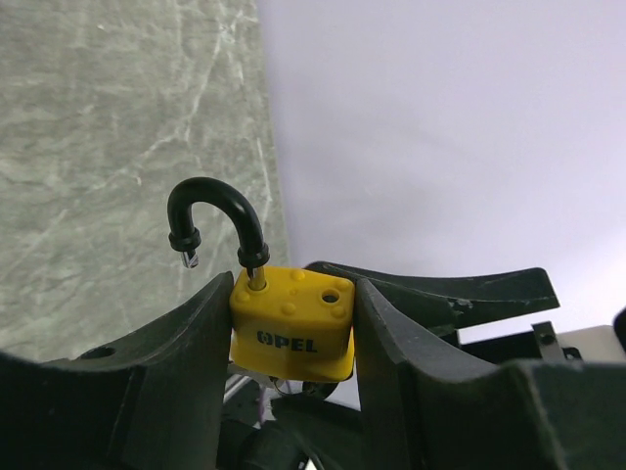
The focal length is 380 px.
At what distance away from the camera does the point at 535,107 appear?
47.9 centimetres

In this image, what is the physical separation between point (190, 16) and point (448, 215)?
44.0 centimetres

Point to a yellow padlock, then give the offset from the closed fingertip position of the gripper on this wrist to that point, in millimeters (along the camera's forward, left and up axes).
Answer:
(291,321), offset (-21, 1, -10)

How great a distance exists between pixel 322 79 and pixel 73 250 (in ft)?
1.42

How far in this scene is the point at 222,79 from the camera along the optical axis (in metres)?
0.52

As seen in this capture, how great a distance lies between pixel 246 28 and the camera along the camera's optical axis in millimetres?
558

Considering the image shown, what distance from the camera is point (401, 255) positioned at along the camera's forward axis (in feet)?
2.05

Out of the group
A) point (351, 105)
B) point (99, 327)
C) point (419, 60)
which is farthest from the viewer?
point (351, 105)

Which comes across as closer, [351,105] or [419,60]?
[419,60]

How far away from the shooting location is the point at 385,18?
53.5 centimetres

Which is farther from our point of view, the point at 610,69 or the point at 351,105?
the point at 351,105

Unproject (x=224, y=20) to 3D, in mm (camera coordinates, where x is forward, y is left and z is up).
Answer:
(519, 119, 297)

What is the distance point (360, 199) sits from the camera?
2.074ft

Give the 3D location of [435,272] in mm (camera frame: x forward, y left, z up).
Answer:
(606, -196, -56)

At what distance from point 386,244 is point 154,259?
36.2 cm

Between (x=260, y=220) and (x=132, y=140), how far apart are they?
0.784ft

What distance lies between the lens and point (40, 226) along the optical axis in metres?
0.34

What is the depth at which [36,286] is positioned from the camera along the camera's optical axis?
0.34m
